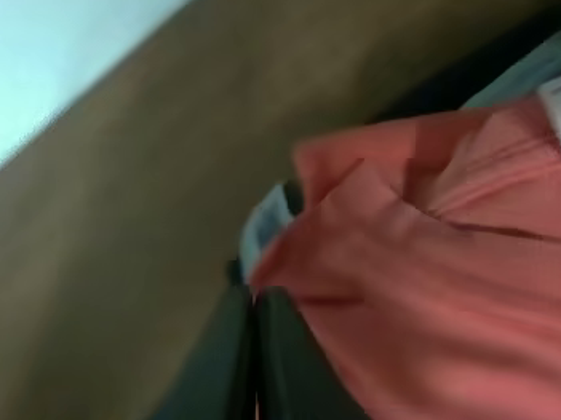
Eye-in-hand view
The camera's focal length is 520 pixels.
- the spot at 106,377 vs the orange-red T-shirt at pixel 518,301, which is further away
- The spot at 106,377.
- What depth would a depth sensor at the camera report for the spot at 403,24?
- 33.1 cm.
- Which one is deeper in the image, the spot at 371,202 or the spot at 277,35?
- The spot at 277,35.
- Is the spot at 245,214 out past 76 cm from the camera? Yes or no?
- No.
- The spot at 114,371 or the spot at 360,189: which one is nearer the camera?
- The spot at 360,189.
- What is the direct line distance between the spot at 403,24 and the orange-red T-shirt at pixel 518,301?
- 21.1 cm.
